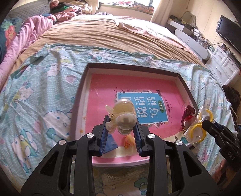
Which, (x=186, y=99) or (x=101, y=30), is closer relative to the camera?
(x=186, y=99)

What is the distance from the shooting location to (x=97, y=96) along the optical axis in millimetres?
211

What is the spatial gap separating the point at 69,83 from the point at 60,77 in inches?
1.58

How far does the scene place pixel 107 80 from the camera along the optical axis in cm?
24.4

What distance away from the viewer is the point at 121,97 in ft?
0.715

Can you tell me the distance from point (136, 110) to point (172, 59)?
0.360m

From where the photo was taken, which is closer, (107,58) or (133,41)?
(107,58)

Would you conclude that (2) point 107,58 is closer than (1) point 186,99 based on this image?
No

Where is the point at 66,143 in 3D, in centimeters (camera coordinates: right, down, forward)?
(-4.6, 4.0, 6.2)

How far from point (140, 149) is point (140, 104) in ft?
0.498

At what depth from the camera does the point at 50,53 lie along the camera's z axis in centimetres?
29.6

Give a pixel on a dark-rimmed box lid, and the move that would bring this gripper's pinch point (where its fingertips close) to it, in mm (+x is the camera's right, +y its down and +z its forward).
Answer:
[132,67], offset (35, -114, 120)

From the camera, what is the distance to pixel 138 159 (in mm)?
142

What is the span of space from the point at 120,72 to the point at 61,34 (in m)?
0.560

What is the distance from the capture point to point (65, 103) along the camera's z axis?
18.1cm

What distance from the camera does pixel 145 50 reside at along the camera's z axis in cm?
40.4

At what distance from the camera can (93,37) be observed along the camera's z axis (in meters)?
0.423

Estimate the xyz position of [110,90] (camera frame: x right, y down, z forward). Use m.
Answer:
(-0.025, -0.014, 0.225)
